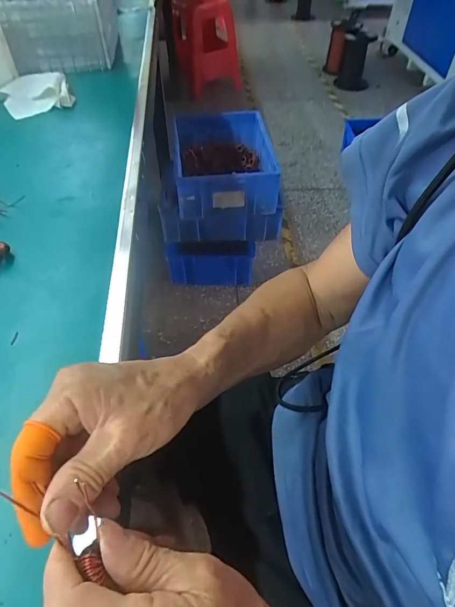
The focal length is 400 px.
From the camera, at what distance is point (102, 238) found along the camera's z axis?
0.52 metres

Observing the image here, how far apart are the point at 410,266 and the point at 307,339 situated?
0.516 ft

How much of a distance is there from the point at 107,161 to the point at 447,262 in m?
0.52

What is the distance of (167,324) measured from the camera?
129.0cm

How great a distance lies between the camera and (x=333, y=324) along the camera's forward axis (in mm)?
435

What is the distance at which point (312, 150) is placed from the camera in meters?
2.07

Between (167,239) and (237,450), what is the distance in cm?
93.9

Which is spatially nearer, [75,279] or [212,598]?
[212,598]

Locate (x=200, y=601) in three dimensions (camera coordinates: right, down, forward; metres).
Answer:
(-0.012, 0.138, 0.185)

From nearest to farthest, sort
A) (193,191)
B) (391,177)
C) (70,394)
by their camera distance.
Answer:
(70,394) → (391,177) → (193,191)

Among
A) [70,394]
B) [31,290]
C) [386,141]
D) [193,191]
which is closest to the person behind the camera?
[70,394]

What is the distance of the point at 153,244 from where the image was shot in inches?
49.92

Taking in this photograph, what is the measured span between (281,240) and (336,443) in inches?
50.77

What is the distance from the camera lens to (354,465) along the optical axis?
1.017 feet

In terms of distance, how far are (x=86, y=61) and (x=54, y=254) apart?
55.7cm

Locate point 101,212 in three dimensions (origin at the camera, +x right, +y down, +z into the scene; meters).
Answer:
(-0.169, -0.122, 0.534)

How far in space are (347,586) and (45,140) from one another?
698 mm

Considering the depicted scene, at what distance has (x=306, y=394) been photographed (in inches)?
17.83

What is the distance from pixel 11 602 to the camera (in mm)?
247

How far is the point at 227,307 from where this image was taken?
1.37 metres

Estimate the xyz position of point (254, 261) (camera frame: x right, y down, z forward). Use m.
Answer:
(0.094, -0.145, 1.376)

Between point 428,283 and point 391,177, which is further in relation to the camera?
point 391,177

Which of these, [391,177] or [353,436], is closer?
[391,177]
